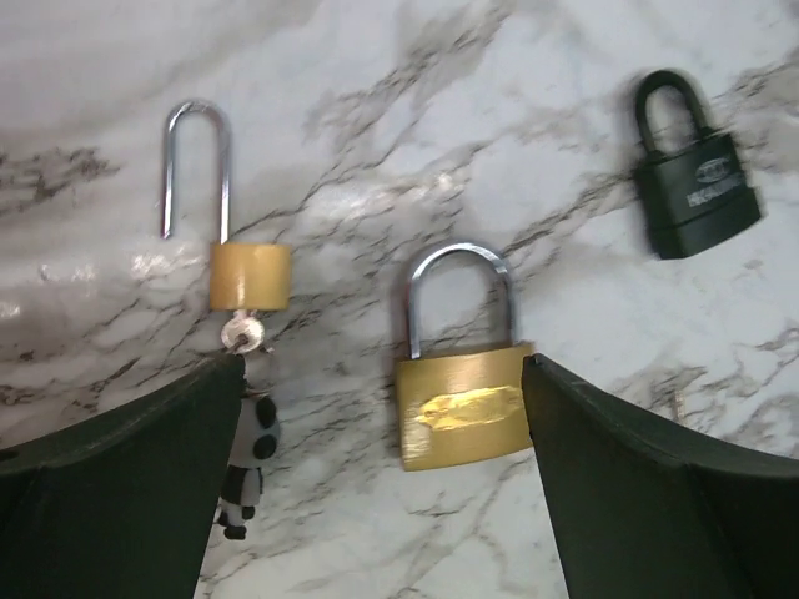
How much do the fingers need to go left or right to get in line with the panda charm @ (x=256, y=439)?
Left 5.2 cm.
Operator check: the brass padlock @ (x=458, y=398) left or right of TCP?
Right.
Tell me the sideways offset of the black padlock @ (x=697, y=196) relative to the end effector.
Right 14.8 cm.
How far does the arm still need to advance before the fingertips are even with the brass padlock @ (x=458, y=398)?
Approximately 2.6 cm.
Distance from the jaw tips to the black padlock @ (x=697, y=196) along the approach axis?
Approximately 10.8 cm.
